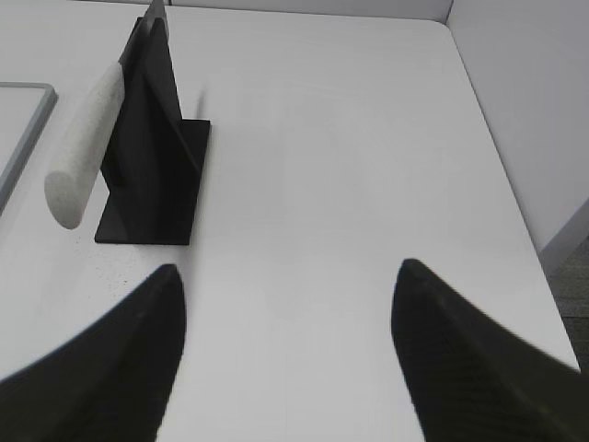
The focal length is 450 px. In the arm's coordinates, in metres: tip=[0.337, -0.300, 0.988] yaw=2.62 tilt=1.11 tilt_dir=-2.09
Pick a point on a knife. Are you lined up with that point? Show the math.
Knife: pixel (88, 153)
Where the gripper would land if lowered vertically: below the picture
Gap right in the picture ≈ -0.111 m
Gap up in the picture ≈ 0.127 m
Picture right, in the arm's axes = (cos(yaw), sin(yaw)) = (cos(2.62), sin(2.62)) = (-0.867, 0.498)
Picture up, in the arm's axes = (-sin(yaw), cos(yaw)) = (-0.498, -0.867)
Move = gap right * picture right + gap up * picture up = -0.111 * (-0.867, 0.498) + 0.127 * (-0.498, -0.867) = (0.033, -0.165) m
Target = tip + move = (0.337, -0.300) + (0.033, -0.165) = (0.370, -0.465) m
Distance to move = sqrt(0.033^2 + (-0.165)^2) = 0.168 m
Lined up (within 0.02 m)? 0.168 >= 0.02, so no
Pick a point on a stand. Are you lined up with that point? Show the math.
Stand: pixel (151, 165)
Where the gripper would land if lowered vertically: below the picture
Gap right in the picture ≈ -0.108 m
Gap up in the picture ≈ 0.198 m
Picture right, in the arm's axes = (cos(yaw), sin(yaw)) = (cos(2.62), sin(2.62)) = (-0.867, 0.498)
Picture up, in the arm's axes = (-sin(yaw), cos(yaw)) = (-0.498, -0.867)
Move = gap right * picture right + gap up * picture up = -0.108 * (-0.867, 0.498) + 0.198 * (-0.498, -0.867) = (-0.005, -0.225) m
Target = tip + move = (0.337, -0.300) + (-0.005, -0.225) = (0.332, -0.525) m
Distance to move = sqrt((-0.005)^2 + (-0.225)^2) = 0.225 m
Lined up (within 0.02 m)? 0.225 >= 0.02, so no
